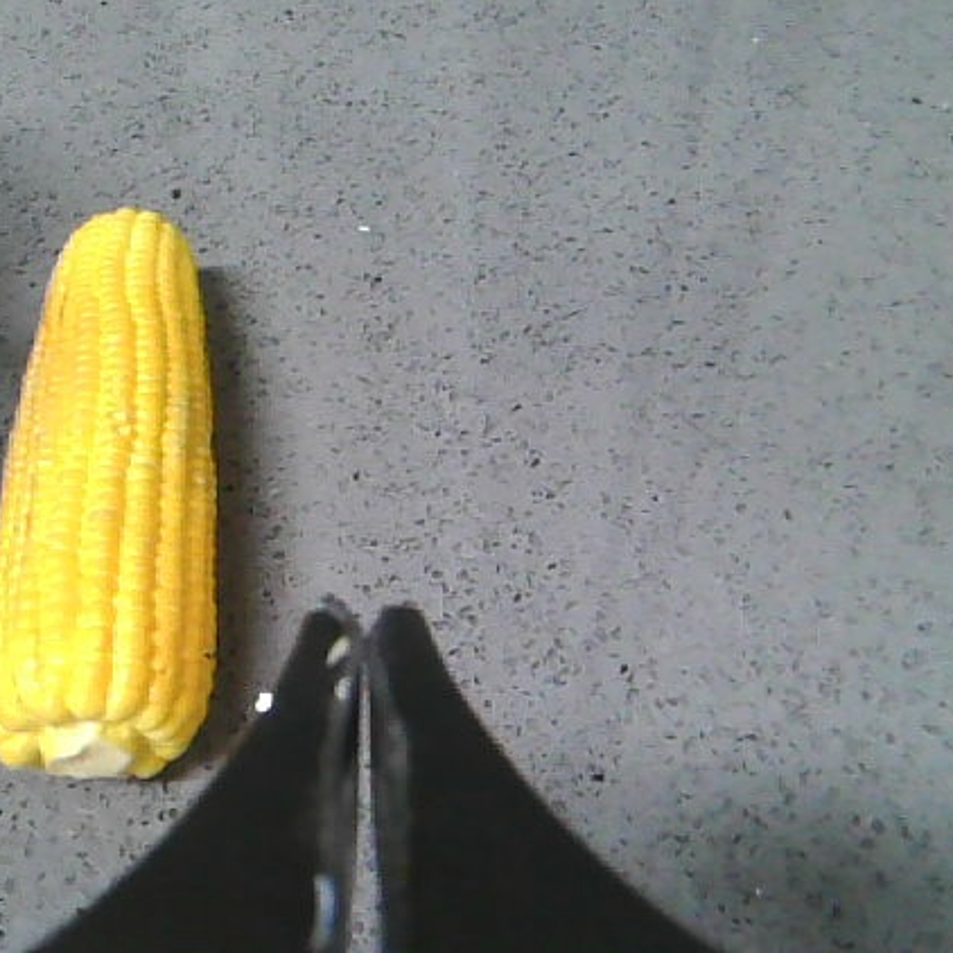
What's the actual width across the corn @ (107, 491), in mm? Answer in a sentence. The physical width of the corn @ (107, 491) comes out to 49mm.
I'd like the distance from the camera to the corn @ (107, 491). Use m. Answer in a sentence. In this image, the depth of the corn @ (107, 491) is roughly 0.248m.
